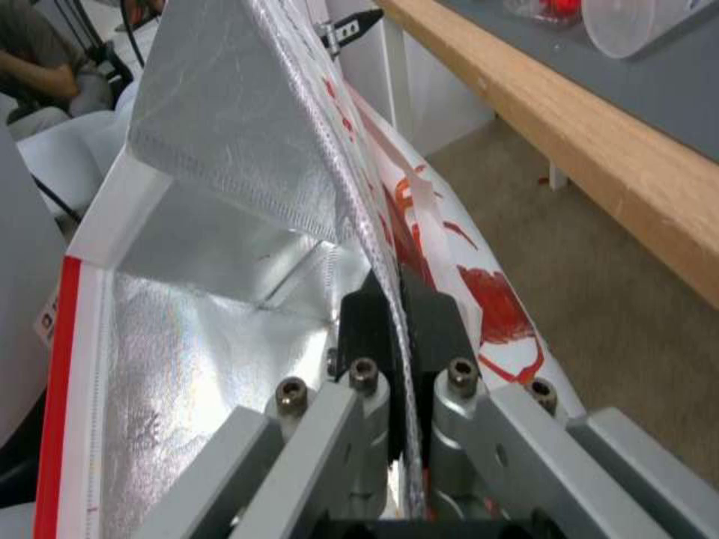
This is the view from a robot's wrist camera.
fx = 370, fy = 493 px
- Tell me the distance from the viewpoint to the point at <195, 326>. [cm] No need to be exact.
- ~26 cm
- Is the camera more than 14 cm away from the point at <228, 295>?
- yep
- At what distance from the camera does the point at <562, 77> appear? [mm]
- ~271 mm
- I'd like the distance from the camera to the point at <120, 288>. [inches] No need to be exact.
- ~10 in
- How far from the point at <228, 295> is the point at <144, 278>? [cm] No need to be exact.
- ~6 cm
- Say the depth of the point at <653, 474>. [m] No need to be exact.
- ~0.07 m
